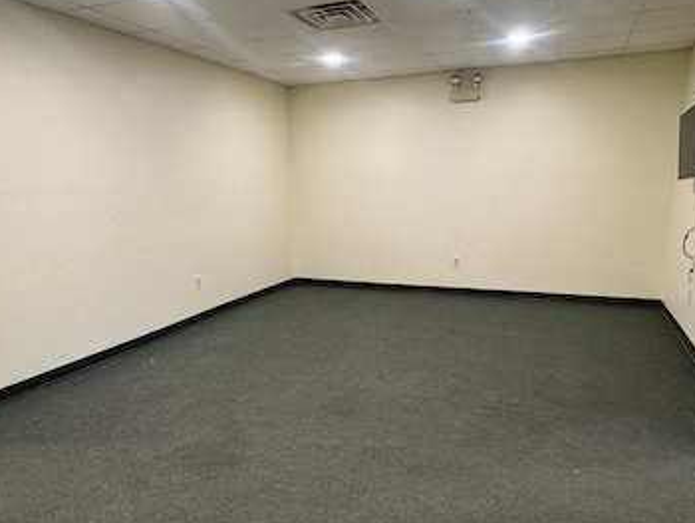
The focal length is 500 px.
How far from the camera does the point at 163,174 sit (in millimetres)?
4736

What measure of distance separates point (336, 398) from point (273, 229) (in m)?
3.58

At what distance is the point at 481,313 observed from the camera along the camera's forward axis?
17.6 feet

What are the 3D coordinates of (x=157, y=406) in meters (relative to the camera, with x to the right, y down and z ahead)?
(-1.23, 0.96, 3.27)

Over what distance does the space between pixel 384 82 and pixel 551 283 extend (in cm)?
311

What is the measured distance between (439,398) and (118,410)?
2.09m

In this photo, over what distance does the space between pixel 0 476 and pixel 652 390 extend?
12.8 ft

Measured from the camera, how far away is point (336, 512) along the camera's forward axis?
7.12ft

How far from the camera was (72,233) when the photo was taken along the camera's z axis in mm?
3884

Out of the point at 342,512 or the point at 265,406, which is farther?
the point at 265,406

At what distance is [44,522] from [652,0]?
4764 millimetres

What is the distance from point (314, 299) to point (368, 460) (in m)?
3.68

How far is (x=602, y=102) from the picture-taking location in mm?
5351

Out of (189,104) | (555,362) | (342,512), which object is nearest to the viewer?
(342,512)

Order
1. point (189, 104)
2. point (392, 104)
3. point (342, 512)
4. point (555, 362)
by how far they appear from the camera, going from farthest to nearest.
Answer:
1. point (392, 104)
2. point (189, 104)
3. point (555, 362)
4. point (342, 512)

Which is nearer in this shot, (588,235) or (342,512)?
(342,512)

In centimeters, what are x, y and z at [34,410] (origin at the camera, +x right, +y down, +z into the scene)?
(-201, 98, 324)

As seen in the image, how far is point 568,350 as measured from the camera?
4.13 m

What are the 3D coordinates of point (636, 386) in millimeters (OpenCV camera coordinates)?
(2013, 880, 3389)

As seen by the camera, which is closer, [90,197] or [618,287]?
[90,197]

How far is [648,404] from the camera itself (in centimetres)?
312

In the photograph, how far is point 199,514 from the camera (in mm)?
2181

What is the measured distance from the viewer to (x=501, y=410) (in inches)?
122
